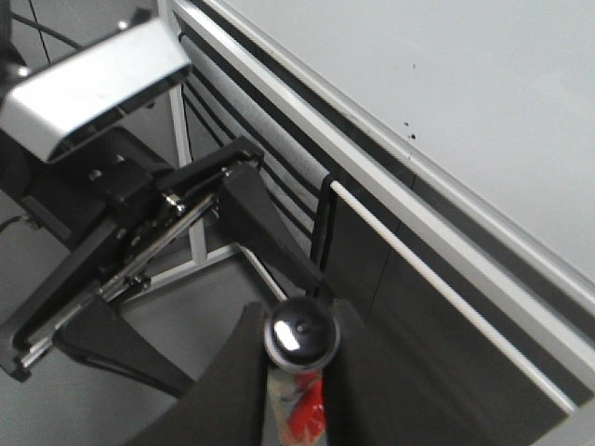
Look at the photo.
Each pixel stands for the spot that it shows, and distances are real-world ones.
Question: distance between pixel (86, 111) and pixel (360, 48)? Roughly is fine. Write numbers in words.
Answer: Two hundred eighty-two millimetres.

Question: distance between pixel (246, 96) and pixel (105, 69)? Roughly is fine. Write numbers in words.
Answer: Four hundred thirty-eight millimetres.

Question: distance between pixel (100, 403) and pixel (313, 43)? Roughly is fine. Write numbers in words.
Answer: Nine hundred thirty-five millimetres.

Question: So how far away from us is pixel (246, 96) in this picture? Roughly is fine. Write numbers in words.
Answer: Five hundred eighty-three millimetres.

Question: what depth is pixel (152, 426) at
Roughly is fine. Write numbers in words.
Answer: Sixty-five millimetres.

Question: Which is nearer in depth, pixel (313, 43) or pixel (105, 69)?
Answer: Pixel (105, 69).

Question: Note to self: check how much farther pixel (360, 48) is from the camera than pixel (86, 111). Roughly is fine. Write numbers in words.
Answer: Two hundred thirty-three millimetres.

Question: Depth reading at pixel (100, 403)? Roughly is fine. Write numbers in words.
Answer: One thousand eleven millimetres.

